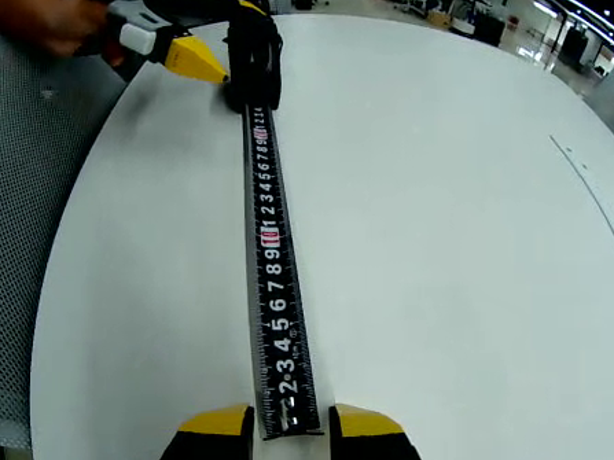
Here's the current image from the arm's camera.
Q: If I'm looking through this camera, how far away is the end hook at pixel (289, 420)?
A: 0.105 m
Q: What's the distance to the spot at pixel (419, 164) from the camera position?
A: 0.224 m
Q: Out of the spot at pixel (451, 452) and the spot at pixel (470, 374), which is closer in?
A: the spot at pixel (451, 452)
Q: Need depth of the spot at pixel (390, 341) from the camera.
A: 0.143 m
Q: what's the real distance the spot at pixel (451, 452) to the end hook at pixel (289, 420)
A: 0.093 m
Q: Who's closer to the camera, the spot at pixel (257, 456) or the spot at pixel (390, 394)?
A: the spot at pixel (257, 456)
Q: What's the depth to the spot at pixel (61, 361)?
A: 0.118 m
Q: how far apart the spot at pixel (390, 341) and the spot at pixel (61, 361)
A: 0.200 m
